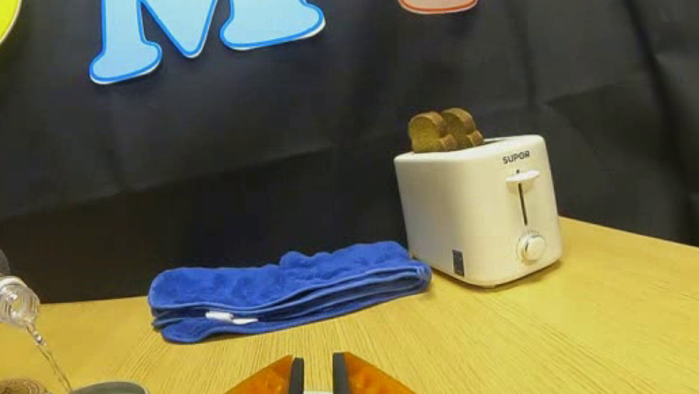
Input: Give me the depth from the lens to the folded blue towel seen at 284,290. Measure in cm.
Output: Roughly 48.0 centimetres from the viewpoint.
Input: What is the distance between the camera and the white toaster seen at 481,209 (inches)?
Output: About 16.5 inches from the camera.
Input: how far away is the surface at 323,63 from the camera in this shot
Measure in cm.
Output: The camera is 62.7 centimetres from the surface at 323,63.
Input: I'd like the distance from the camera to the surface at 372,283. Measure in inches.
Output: That's 18.5 inches.
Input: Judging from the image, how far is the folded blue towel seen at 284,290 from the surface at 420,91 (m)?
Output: approx 0.405 metres
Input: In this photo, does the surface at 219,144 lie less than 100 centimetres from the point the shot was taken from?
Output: yes
